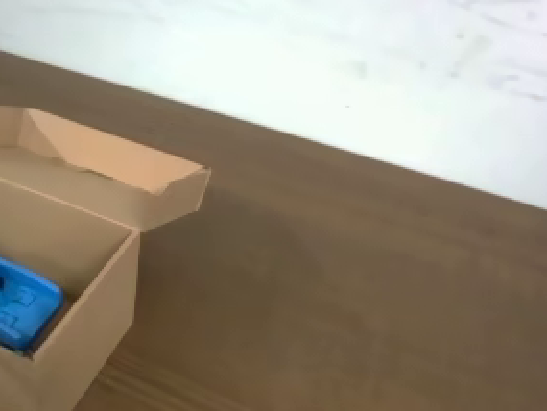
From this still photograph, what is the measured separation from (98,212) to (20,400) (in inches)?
5.79

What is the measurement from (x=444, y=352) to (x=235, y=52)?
0.395 metres

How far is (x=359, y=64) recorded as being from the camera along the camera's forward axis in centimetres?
70.4

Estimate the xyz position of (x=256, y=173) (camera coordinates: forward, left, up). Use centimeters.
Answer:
(69.3, 2.1, 3.4)

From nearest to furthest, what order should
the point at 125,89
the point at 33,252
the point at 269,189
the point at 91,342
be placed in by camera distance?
the point at 91,342 < the point at 33,252 < the point at 269,189 < the point at 125,89

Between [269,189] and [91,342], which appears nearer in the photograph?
[91,342]

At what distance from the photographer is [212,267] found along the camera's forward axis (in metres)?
0.564

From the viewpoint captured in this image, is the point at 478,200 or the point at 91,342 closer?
the point at 91,342

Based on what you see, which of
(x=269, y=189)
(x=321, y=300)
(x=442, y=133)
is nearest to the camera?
(x=321, y=300)

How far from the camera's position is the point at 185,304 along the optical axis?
0.522 m

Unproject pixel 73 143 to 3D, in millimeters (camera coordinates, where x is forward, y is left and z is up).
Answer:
(575, 189, 60)

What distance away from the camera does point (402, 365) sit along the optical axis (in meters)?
0.520

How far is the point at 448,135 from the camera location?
2.372 feet

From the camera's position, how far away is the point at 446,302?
590 mm

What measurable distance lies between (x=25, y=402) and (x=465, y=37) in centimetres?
53.1

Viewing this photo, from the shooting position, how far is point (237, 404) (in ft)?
1.493

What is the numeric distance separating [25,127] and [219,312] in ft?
0.860

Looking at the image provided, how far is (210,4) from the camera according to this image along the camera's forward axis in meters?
0.708

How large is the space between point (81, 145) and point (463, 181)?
423 millimetres

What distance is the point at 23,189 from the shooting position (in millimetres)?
455

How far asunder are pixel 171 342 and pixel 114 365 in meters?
0.051

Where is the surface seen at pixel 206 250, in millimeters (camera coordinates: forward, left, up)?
(581, 63, -42)

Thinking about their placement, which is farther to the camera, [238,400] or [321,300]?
[321,300]
